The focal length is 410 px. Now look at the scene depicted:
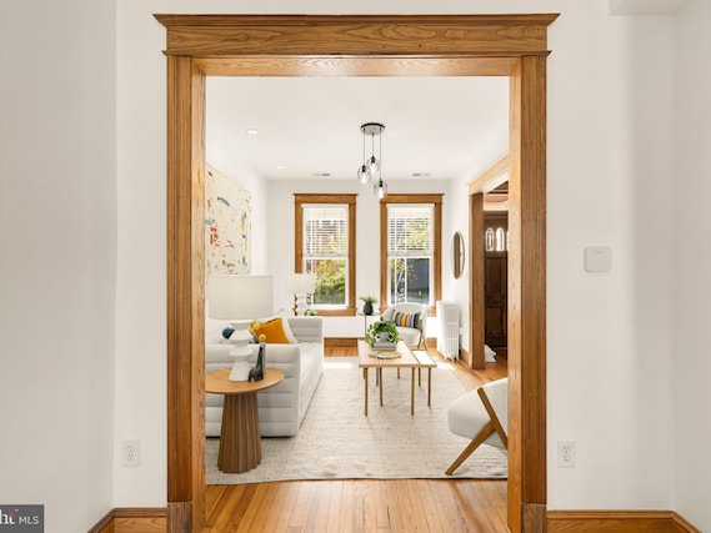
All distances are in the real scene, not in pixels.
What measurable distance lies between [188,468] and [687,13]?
3120 mm

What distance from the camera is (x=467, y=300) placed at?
570 cm

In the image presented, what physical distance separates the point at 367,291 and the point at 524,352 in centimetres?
507

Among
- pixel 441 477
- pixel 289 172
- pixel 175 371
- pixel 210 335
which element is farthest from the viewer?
pixel 289 172

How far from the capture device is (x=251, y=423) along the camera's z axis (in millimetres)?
2757

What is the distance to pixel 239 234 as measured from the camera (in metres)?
5.09

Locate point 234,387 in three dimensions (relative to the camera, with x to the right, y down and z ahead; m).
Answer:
(-0.79, 0.79, 2.67)

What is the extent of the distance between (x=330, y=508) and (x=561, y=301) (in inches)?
65.0

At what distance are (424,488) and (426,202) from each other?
16.6ft

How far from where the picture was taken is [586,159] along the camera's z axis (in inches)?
76.6

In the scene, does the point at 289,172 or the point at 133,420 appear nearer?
the point at 133,420

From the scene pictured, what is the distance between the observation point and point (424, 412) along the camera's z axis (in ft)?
12.3

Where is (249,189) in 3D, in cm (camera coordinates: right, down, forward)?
(-146, -107, 567)

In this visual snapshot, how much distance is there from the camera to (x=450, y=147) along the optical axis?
4.91 meters

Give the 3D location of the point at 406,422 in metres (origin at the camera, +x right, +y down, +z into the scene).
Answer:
(0.44, 1.33, 3.51)

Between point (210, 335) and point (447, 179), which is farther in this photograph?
point (447, 179)

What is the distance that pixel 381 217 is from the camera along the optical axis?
693 cm

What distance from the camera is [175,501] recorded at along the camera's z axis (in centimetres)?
192

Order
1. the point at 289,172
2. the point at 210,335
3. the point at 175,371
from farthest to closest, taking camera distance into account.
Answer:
1. the point at 289,172
2. the point at 210,335
3. the point at 175,371

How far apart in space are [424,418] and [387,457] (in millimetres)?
823

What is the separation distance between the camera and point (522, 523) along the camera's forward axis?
1.89 metres

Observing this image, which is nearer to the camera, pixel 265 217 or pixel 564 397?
pixel 564 397

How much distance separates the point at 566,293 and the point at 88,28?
8.04 ft
